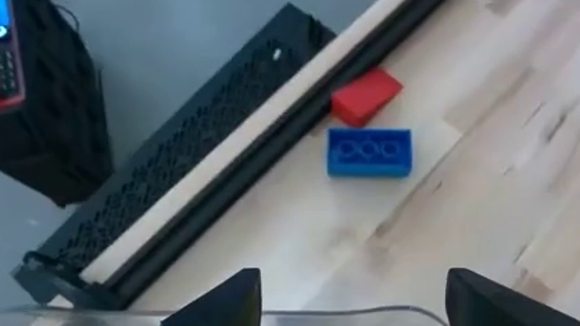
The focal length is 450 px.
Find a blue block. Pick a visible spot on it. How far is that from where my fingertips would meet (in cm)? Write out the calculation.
Where the fingertips would meet: pixel (355, 290), depth ≈ 11.0 cm
Blue block: pixel (369, 153), depth ≈ 35.1 cm
Forward = object depth - fingertip depth = 35.1 - 11.0 = 24.1 cm
Right of the fingertips ≈ 3.4 cm
Down from the fingertips ≈ -6.5 cm
Total distance = sqrt(forward^2 + right^2 + down^2) = sqrt(24.1^2 + 3.4^2 + (-6.5)^2) = 25.2 cm
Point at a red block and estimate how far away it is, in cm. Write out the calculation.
Position in the image: (360, 99)
Edges: (351, 82), (378, 110)
Apparent size = sqrt((378 - 351)^2 + (110 - 82)^2) = 39 px
Physical size ≈ 3.2 cm
Distance from the camera = focal length * physical size / apparent size = 450 * 3.2 / 39 = 36.9 cm
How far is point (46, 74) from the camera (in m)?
1.040
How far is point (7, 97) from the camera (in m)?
0.915
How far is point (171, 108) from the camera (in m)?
1.351
